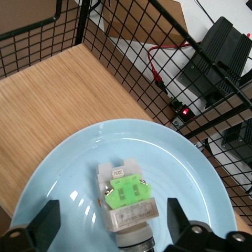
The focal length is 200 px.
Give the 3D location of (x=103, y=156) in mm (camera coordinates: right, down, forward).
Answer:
(-20, 28, 183)

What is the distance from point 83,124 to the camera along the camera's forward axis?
19.2cm

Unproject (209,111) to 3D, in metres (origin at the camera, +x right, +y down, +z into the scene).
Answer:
(0.133, -0.023, 0.323)

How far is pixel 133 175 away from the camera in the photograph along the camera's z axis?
0.513ft

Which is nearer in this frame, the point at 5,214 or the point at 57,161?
the point at 57,161

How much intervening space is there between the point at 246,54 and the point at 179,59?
7.12 inches

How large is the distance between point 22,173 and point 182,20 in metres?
0.510

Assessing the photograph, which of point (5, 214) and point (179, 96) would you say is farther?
point (179, 96)

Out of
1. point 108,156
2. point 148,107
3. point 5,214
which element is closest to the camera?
point 108,156

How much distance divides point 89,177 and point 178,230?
0.085 metres

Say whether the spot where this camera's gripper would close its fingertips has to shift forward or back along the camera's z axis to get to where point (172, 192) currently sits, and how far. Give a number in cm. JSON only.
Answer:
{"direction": "forward", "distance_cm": 3.3}

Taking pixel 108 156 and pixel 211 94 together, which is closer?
pixel 108 156

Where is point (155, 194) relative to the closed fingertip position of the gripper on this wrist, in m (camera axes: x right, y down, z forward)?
(0.037, 0.001, 0.026)

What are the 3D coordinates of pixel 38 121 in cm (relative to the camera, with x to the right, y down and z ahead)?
(-7.7, -0.4, 17.9)

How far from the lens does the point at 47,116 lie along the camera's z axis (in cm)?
18.3

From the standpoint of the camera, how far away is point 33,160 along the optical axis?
16.7 centimetres

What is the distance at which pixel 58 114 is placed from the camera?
0.614 feet

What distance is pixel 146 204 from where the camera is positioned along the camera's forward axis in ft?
0.491

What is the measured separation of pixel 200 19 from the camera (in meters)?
0.616

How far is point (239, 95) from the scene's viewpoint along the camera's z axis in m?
0.143

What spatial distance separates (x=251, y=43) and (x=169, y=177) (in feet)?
1.782

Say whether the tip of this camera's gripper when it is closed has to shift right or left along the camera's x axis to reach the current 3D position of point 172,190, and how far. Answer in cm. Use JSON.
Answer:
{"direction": "right", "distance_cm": 5.4}

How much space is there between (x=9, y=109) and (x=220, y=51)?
0.489 metres

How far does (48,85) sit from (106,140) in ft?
0.252

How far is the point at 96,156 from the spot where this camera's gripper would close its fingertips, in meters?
0.044

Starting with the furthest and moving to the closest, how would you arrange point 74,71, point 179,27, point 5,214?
point 5,214
point 74,71
point 179,27

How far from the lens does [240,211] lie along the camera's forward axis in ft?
1.331
